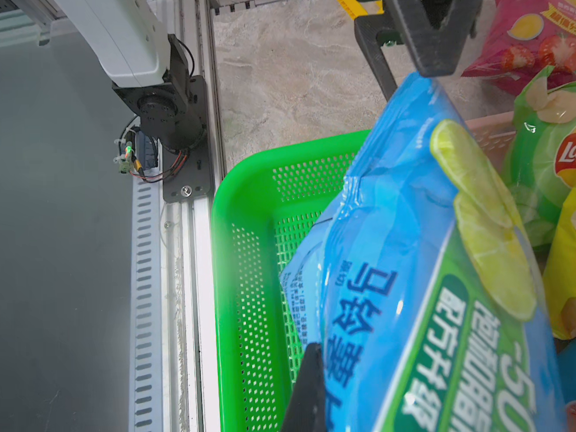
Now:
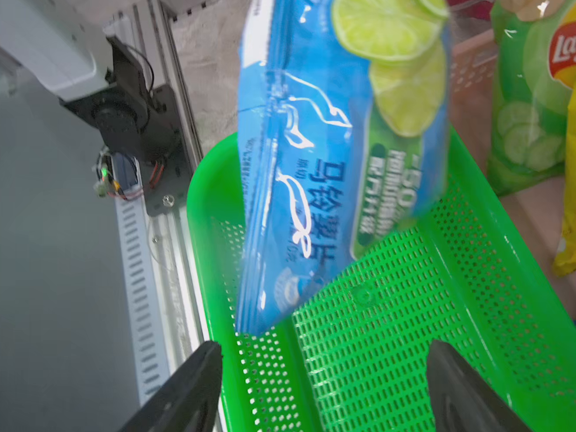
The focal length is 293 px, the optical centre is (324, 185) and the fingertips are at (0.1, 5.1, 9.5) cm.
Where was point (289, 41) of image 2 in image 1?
[377, 156]
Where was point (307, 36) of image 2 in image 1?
[398, 152]
